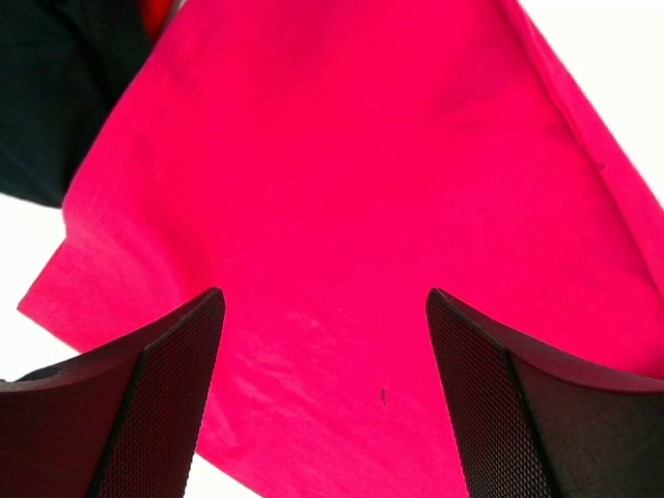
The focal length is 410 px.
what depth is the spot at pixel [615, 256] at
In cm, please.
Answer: Around 27.5 cm
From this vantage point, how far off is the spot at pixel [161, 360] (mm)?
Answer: Around 96 mm
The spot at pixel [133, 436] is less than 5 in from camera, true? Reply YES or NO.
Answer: YES
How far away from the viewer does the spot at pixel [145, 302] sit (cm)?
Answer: Around 32.0 cm
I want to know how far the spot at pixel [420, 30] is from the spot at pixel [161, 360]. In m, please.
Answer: Around 0.228 m
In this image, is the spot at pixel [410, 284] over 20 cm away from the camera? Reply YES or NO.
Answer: YES
